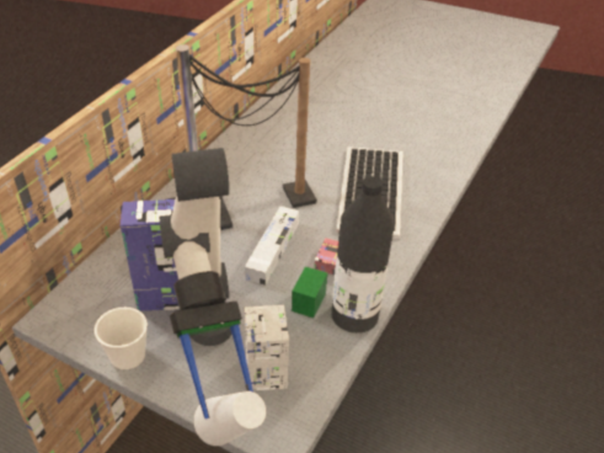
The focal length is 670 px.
As the crow flies, the bottle at <362, 259> to the cup at <122, 332> is 447 mm.
Looking at the cup at <122, 332> and pixel <374, 88>, the camera sits closer to the cup at <122, 332>.
The distance from the camera to pixel <353, 160> is 1607 mm.
From the lens, the bottle at <362, 259> is about 1112 mm away.
Pixel <374, 88> lies at a distance from the box at <267, 346> of about 1038 mm.
